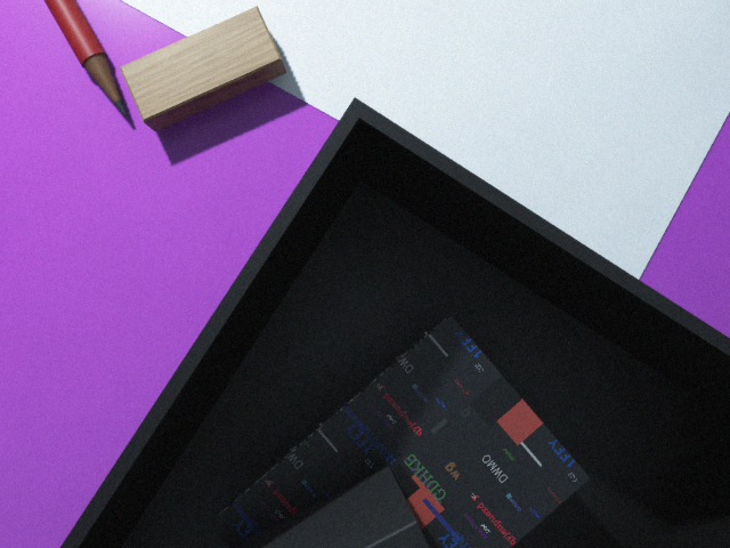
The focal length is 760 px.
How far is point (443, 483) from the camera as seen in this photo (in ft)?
1.344

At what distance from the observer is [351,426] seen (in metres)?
0.408

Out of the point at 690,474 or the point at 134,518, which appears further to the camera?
the point at 690,474

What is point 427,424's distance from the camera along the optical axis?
0.409 metres

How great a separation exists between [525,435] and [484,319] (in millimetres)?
97

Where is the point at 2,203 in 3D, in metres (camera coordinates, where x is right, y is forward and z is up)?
(-0.236, 0.493, 0.046)

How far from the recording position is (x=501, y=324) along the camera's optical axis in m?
0.488

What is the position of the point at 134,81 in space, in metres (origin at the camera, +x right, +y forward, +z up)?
(-0.142, 0.466, 0.119)

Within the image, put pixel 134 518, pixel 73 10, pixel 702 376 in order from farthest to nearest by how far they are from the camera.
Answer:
pixel 73 10
pixel 134 518
pixel 702 376

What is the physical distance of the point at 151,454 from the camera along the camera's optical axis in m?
0.354

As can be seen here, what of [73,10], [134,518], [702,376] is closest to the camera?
[702,376]

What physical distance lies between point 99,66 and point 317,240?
17.9 centimetres

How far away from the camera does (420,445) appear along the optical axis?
0.409 m

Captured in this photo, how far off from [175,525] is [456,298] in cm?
23.1

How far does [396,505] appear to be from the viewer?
0.348m

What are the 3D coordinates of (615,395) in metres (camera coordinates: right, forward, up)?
(0.161, 0.487, -0.078)

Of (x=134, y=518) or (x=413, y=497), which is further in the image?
(x=134, y=518)

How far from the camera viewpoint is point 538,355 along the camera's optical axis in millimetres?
487

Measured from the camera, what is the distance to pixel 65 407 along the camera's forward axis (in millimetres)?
488

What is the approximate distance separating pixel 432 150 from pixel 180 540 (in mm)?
310

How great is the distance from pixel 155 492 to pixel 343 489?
140 mm

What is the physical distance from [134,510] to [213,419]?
0.079m

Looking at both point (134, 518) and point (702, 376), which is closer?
point (702, 376)
